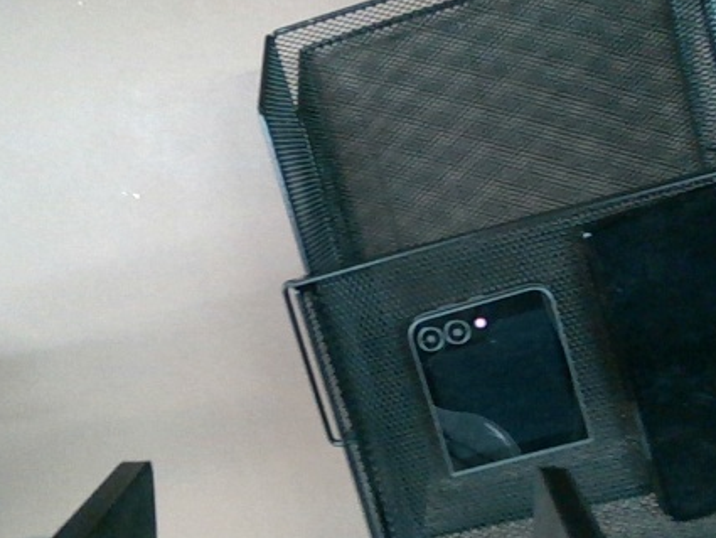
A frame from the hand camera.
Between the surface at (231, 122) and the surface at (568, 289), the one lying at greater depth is the surface at (231, 122).
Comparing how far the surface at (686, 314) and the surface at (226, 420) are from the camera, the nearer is the surface at (686, 314).
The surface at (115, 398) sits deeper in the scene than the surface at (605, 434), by 19.1 cm.
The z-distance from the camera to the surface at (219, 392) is 49.2 cm.
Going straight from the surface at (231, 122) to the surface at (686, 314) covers 31.5 cm.
